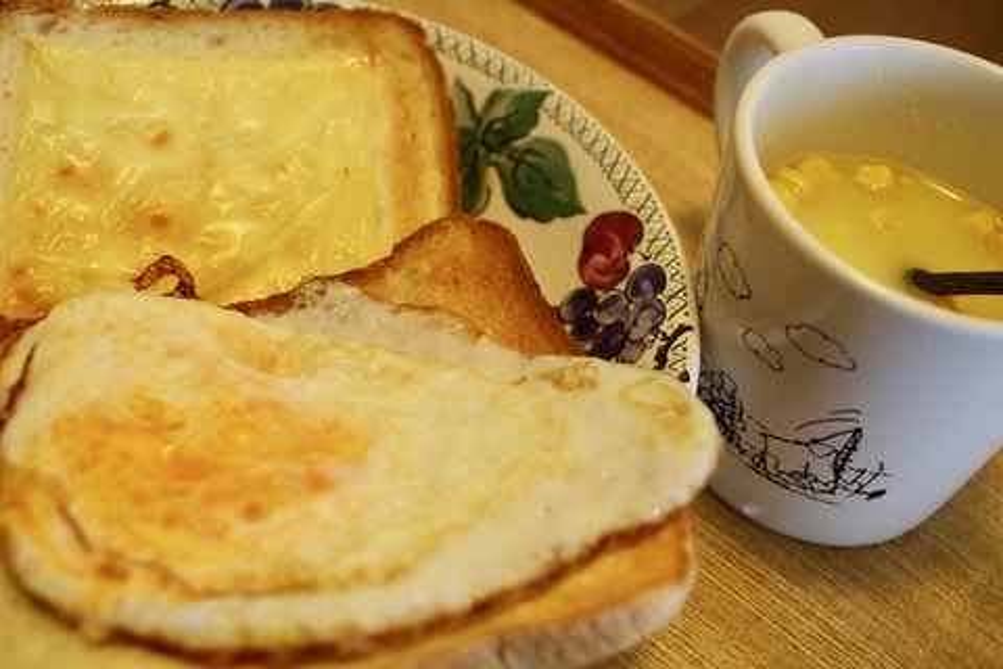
Measured from the camera, the mug handle located at [753, 57] is 370 mm away.
